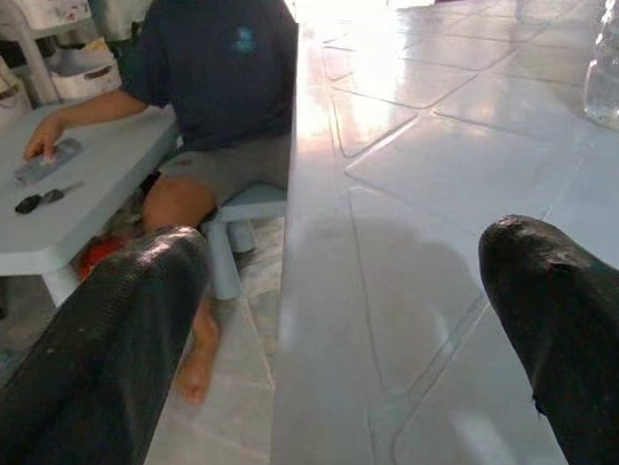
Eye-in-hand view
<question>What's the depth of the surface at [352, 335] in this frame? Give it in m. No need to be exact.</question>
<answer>about 0.16 m</answer>
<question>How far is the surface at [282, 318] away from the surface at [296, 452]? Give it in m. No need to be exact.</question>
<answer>about 0.05 m</answer>
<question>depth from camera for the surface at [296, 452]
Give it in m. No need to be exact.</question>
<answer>about 0.13 m</answer>
